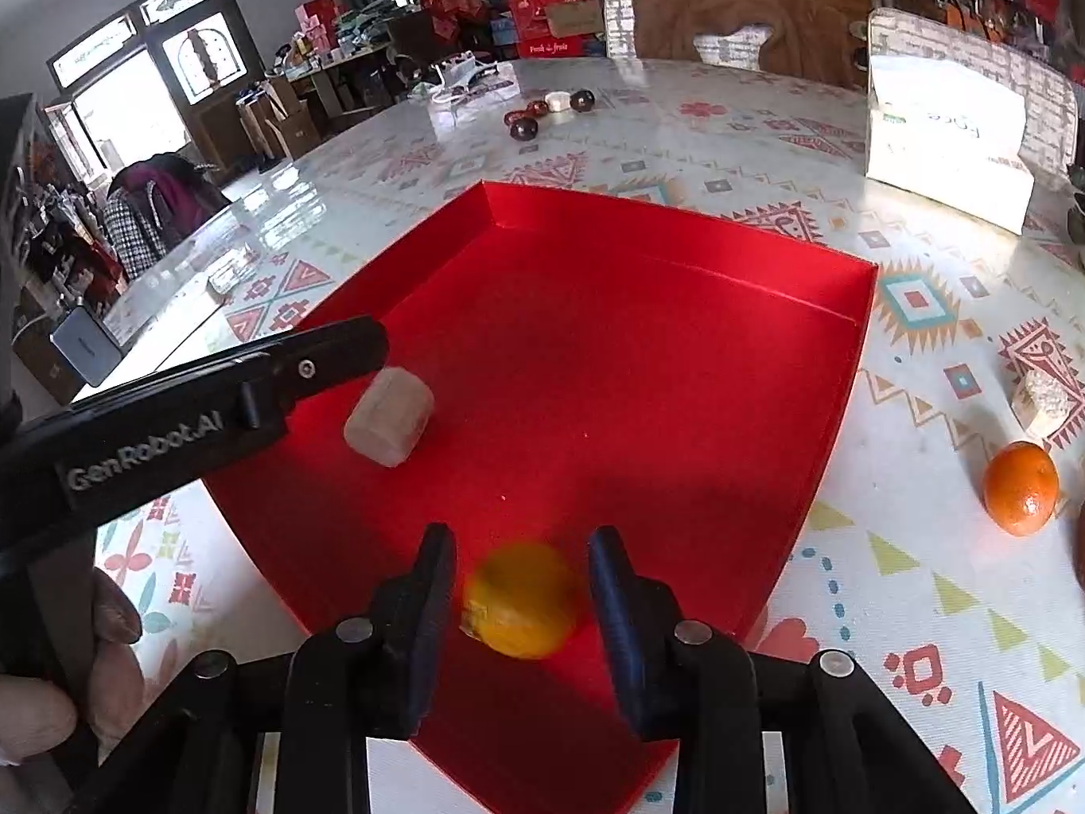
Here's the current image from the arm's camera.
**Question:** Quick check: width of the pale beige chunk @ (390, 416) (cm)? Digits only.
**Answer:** 2.9

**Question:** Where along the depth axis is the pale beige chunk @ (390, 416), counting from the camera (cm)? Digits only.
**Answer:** 18.3

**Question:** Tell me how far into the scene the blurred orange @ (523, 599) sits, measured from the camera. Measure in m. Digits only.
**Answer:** 0.114

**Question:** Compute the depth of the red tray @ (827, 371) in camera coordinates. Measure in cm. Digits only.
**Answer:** 17.1

